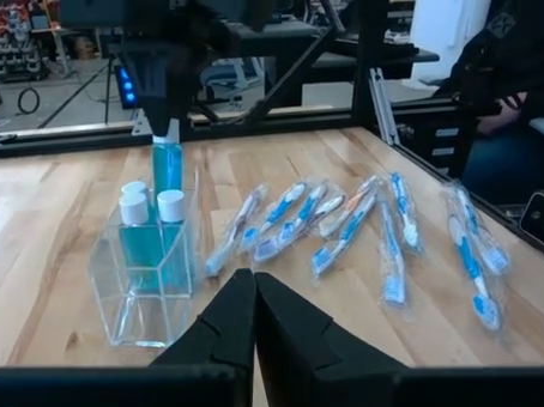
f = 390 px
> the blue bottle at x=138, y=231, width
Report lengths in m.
0.032 meters.
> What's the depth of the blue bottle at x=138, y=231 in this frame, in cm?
31.0 centimeters.
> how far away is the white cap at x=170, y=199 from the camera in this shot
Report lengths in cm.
30.6 centimeters.
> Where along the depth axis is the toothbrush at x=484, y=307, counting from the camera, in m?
0.285 meters.
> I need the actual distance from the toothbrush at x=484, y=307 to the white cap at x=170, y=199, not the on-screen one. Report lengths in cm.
24.9 centimeters.
